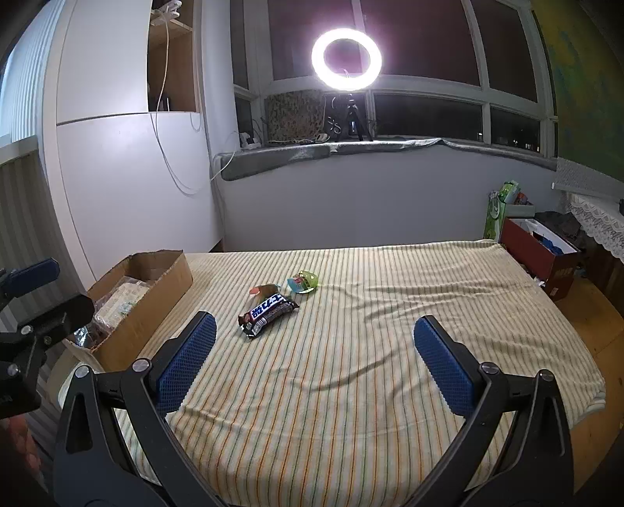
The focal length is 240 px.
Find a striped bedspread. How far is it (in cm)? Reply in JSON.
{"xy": [351, 351], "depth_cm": 24.4}
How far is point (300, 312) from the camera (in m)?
0.314
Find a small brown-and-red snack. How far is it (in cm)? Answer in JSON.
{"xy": [265, 289], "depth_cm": 34.7}
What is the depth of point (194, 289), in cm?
38.2
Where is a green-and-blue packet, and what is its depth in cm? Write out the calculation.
Pixel: (303, 282)
Opposite edges: (291, 291), (316, 275)
Apparent span = sqrt((316 - 291)^2 + (291 - 275)^2) = 30 px
Real span ≈ 4.6 cm
Depth = focal length * real span / apparent span = 240 * 4.6 / 30 = 36.8 cm
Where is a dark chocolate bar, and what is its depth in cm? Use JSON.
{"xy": [267, 309], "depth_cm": 29.9}
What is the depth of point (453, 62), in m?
1.068
